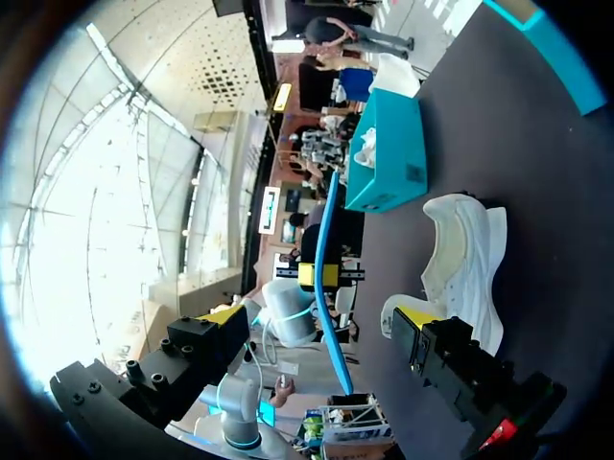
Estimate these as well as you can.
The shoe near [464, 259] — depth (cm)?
18.8 cm.
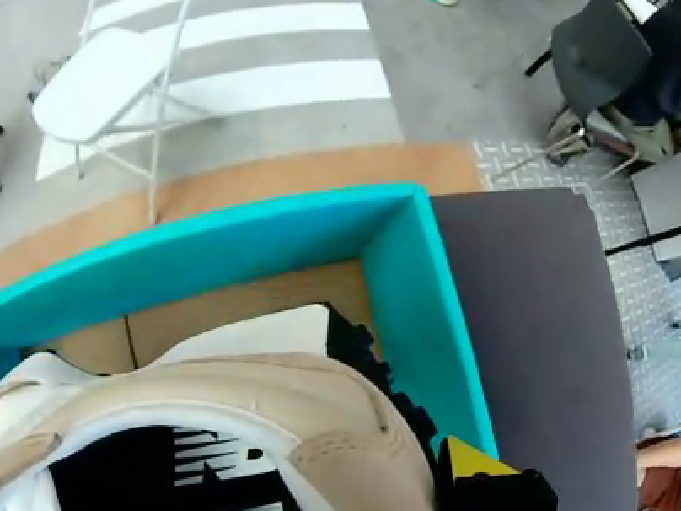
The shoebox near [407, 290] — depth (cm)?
20.7 cm.
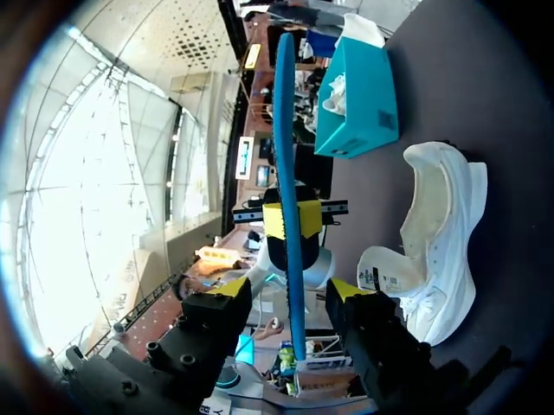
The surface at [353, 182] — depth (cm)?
63.9 cm.
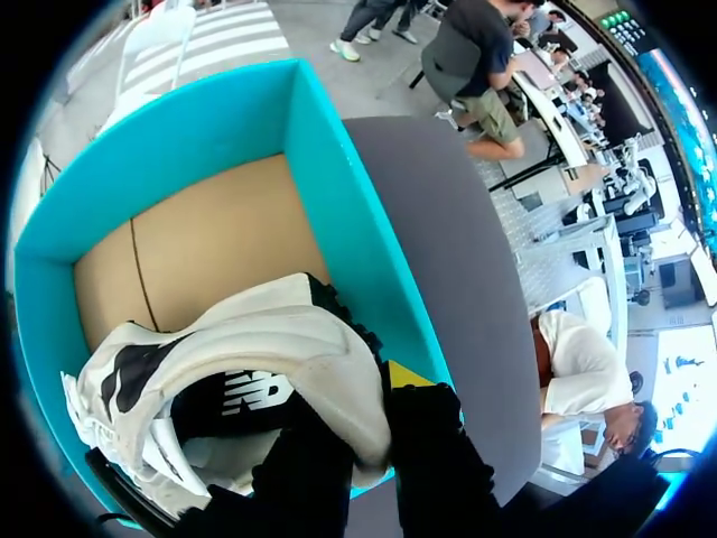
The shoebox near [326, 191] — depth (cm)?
16.7 cm.
